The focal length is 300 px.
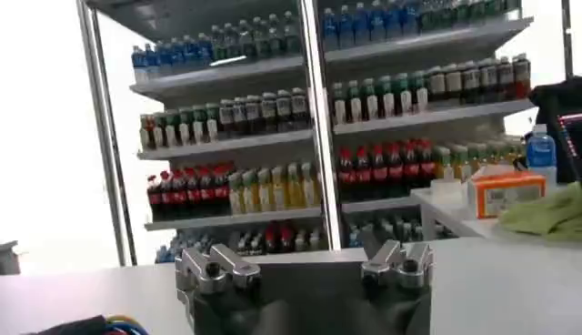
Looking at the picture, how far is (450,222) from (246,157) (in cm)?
120.1

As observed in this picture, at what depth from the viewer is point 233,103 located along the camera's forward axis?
1.454 meters

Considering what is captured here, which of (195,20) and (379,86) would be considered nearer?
(379,86)

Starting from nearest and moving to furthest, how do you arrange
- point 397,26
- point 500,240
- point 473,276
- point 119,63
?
point 473,276
point 500,240
point 397,26
point 119,63

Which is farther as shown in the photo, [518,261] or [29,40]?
[29,40]

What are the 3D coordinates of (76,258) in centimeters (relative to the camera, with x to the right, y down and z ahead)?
(-169.3, 66.5, 231.8)

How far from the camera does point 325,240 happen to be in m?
1.409

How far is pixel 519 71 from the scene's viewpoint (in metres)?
1.282

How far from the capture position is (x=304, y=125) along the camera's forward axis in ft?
4.707

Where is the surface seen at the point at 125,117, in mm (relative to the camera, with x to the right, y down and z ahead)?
(-1219, -399, 2164)

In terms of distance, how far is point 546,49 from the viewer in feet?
5.488

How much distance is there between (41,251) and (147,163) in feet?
3.839

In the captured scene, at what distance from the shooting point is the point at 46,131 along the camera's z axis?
2.258m

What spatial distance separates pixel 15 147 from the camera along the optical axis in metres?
2.226

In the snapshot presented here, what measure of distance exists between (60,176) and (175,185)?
56.75 inches

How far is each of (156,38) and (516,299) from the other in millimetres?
1896

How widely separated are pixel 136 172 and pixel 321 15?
5.506 feet

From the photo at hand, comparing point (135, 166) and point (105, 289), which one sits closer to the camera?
point (105, 289)

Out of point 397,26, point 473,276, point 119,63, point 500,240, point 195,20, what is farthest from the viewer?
point 119,63

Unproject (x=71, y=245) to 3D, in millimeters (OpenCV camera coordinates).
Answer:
(-1733, 559, 2315)

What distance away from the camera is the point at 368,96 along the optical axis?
4.449 feet

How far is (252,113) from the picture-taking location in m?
1.438

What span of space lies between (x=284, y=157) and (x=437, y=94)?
0.848 meters
